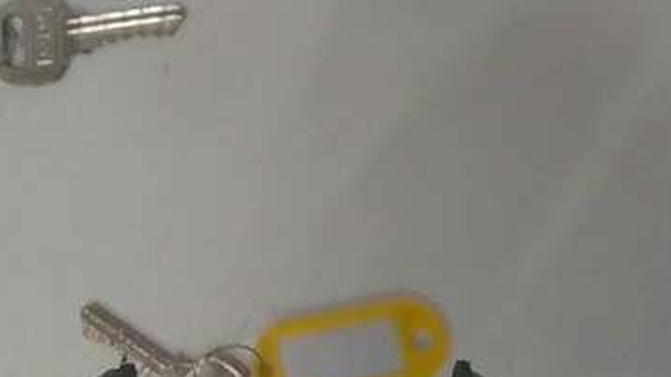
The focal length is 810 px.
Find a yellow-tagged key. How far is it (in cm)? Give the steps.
Pixel: (355, 353)
Opposite edges: (255, 373), (446, 334)
Size in pixels = √((446 − 255)² + (373 − 334)²) = 195 px
True size ≈ 4.9 cm
Distance from the camera = focal length × true size ÷ size in pixels = 810 × 4.9 ÷ 195 = 20.4 cm
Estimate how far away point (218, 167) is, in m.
0.213
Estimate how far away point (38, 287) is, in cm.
21.8
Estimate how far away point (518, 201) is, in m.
0.201
